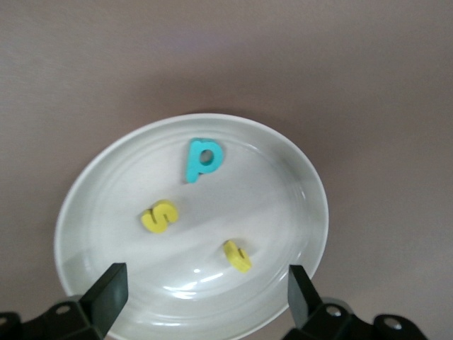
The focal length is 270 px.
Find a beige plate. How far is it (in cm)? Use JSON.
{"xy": [107, 192], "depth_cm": 19.0}
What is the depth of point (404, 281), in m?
0.303
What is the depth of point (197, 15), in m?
0.177
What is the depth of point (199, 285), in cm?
23.6
